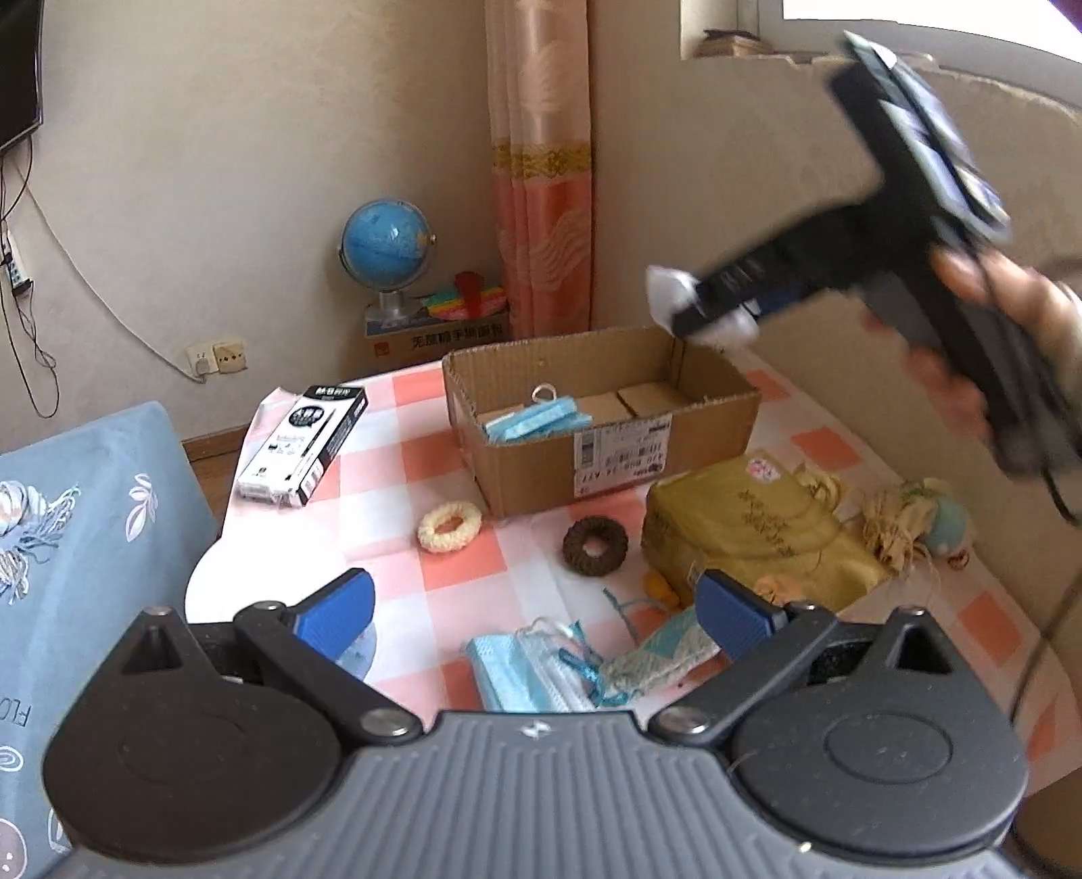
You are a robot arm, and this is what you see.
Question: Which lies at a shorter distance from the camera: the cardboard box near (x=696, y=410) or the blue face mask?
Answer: the blue face mask

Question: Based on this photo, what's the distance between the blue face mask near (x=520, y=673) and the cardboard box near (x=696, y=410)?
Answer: 8.6 in

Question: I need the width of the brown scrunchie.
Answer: 1.7 in

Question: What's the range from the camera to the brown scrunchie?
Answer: 13.0 in

